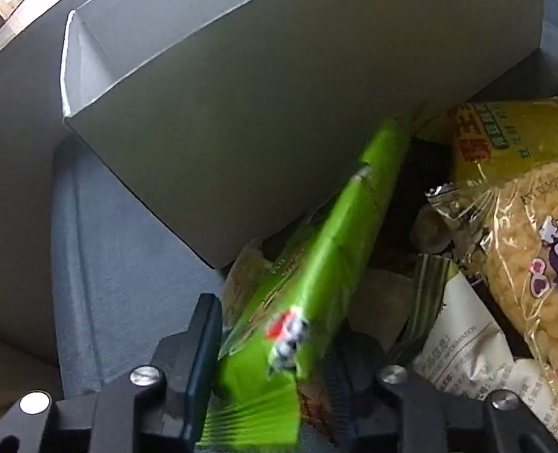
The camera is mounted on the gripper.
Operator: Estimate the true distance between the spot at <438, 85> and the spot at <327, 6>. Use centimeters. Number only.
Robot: 9.4
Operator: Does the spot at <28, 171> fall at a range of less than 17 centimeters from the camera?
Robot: no
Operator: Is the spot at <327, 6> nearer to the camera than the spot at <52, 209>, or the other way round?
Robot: spot at <327, 6>
